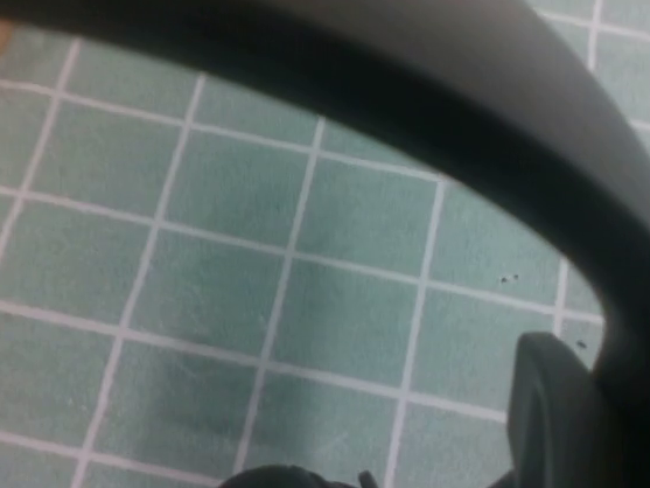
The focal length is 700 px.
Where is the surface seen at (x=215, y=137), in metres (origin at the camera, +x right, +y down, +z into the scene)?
(-0.048, -0.046, 0.307)

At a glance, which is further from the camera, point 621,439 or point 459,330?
point 459,330

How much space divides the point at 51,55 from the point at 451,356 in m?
0.215

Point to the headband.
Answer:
[425,106]

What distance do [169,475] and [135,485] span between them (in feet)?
0.041

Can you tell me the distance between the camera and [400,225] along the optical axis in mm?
297

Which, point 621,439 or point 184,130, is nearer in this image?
point 621,439

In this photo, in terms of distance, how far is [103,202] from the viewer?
295 millimetres

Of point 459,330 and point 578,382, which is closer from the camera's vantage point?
point 578,382

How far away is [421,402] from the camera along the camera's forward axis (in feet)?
0.896

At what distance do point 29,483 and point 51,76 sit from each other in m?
0.169

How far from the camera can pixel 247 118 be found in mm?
312

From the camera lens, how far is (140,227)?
292mm

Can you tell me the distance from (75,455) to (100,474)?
1.2 cm

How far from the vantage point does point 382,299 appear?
286mm

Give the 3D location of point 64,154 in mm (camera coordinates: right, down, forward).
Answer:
(-110, -38, 301)

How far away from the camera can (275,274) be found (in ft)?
0.939

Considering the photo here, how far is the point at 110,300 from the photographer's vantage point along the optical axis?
0.281 metres
